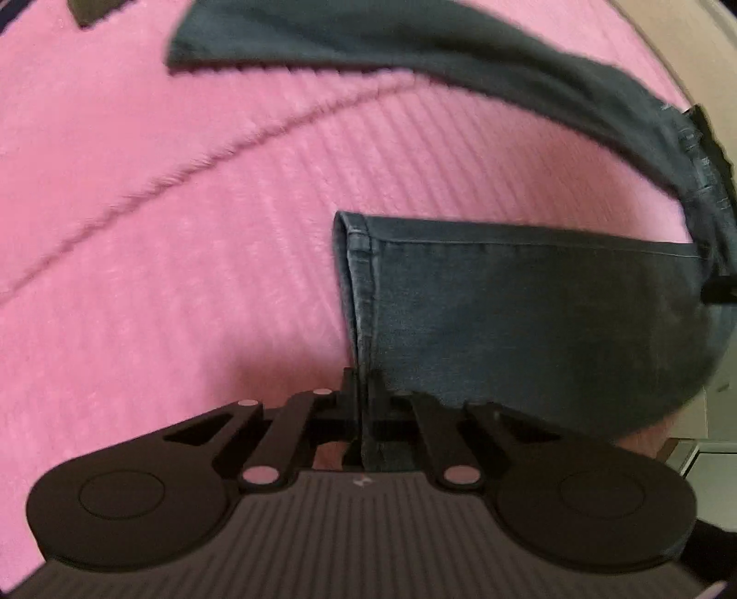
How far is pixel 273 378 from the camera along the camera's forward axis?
14.4 cm

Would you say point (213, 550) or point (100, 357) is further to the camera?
point (100, 357)

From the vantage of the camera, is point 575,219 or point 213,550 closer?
point 213,550

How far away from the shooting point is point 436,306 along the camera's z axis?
0.153m

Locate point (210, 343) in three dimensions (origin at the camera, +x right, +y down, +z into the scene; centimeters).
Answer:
(-7.0, 1.8, 14.1)

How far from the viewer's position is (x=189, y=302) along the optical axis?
0.142 metres

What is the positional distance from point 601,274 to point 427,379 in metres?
0.142

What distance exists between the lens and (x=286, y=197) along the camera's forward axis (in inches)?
6.22

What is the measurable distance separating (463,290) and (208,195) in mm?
133

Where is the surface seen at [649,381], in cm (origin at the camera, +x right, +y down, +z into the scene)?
(20.0, 5.4, 17.5)

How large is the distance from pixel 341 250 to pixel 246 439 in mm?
99

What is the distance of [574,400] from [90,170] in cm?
30.5

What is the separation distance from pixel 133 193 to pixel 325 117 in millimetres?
112

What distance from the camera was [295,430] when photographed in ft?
0.256

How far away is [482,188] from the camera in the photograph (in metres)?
0.182

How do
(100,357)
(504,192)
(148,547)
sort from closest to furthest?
(148,547) < (100,357) < (504,192)

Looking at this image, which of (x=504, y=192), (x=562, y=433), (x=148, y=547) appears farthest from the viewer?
(x=504, y=192)

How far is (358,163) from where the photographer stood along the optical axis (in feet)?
0.552

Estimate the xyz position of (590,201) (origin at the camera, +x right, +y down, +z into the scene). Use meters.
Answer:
(0.164, -0.076, 0.204)

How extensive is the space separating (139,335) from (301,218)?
97mm

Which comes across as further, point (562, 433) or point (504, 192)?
point (504, 192)

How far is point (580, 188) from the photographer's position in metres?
0.204

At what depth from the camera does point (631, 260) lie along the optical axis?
7.43 inches
